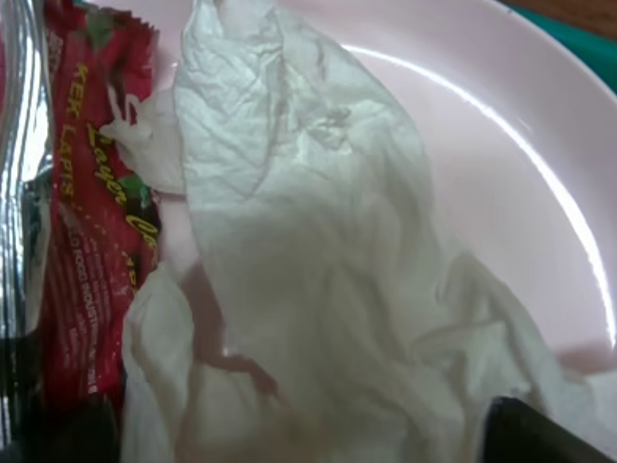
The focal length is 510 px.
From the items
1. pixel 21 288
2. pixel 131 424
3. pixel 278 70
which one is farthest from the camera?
pixel 278 70

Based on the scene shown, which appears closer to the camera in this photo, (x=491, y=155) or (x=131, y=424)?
(x=131, y=424)

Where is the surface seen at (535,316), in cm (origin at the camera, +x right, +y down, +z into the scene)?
(5.4, 2.0, 12.3)

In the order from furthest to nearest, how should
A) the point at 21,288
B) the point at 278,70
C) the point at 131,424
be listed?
the point at 278,70 → the point at 131,424 → the point at 21,288

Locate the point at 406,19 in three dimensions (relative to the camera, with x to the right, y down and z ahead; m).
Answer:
(0.024, -0.053, 0.128)

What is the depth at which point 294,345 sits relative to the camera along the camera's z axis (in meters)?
0.11

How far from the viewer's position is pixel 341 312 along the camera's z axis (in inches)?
4.32

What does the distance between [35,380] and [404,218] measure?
0.08 m

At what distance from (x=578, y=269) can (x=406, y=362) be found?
5.0 cm

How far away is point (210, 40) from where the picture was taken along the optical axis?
0.393ft

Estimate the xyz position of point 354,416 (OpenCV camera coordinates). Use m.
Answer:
(0.009, 0.036, 0.101)

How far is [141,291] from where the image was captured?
0.10 metres

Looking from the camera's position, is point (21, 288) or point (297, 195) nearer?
point (21, 288)

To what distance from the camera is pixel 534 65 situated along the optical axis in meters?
0.12

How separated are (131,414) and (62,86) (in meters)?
0.06

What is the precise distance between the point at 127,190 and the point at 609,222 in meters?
0.11

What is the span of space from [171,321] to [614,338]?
0.324ft

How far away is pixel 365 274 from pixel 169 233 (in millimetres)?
47

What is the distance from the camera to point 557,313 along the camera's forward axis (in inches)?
4.79

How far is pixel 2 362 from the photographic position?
0.244 feet

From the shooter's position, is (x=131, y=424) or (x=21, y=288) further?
(x=131, y=424)

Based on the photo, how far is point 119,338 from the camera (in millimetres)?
95

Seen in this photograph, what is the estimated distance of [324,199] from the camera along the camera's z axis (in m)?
0.12
